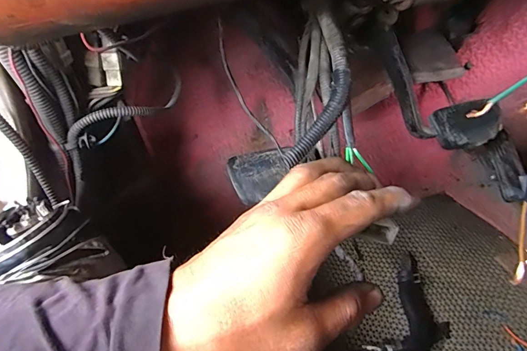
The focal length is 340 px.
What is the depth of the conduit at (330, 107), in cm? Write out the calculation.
Edges: (327, 9), (289, 169)
Actual size ≈ 13.6 cm
Size in pixels = √((327 - 289)² + (169 - 9)²) = 164 px
Distance = focal length × actual size / size in pixels = 340 × 13.6 / 164 = 28.2 cm
